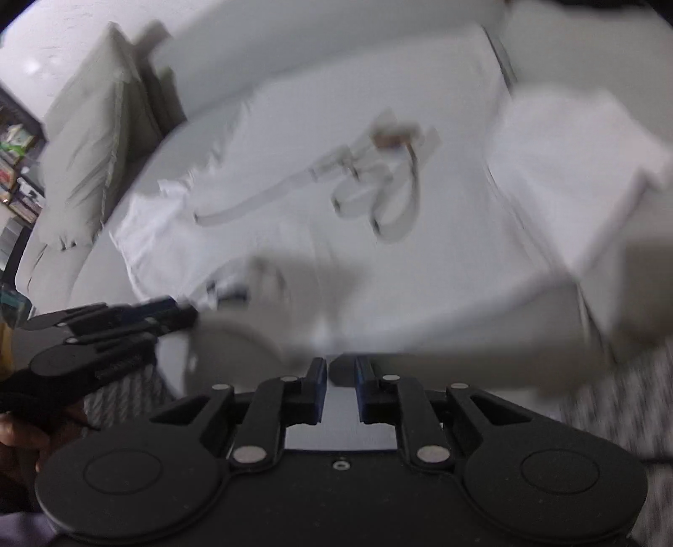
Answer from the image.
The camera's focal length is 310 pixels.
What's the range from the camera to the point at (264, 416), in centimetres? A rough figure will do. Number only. 7
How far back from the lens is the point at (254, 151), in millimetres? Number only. 370
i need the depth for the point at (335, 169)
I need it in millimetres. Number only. 274
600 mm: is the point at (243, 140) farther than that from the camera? no
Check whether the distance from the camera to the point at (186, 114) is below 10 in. no
